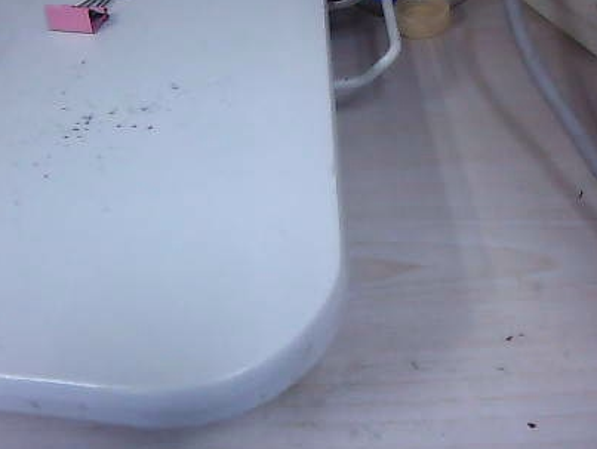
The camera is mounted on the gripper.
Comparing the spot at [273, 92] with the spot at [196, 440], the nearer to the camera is the spot at [196, 440].
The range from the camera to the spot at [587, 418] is 22.1 centimeters.
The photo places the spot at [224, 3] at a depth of 32.5 centimeters.
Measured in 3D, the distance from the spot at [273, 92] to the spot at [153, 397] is 13.7 centimeters.
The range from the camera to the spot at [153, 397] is 17.2 centimeters.
